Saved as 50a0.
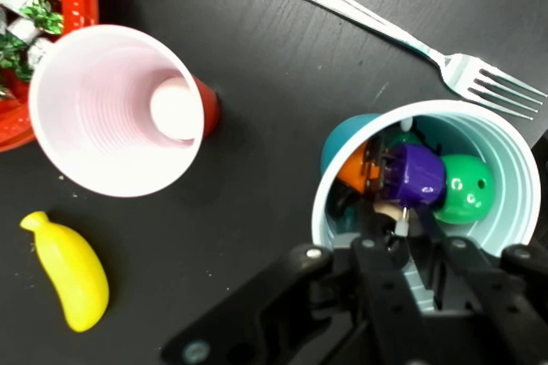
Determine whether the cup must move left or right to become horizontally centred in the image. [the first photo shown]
right
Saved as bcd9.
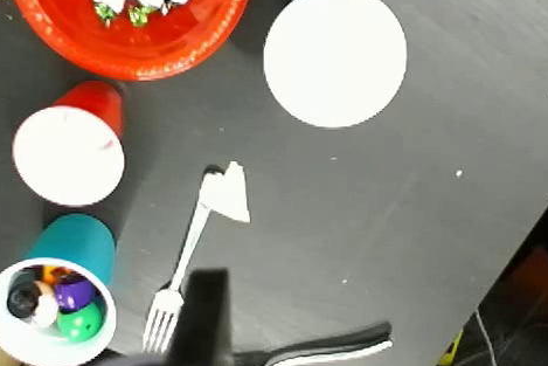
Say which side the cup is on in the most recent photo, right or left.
left
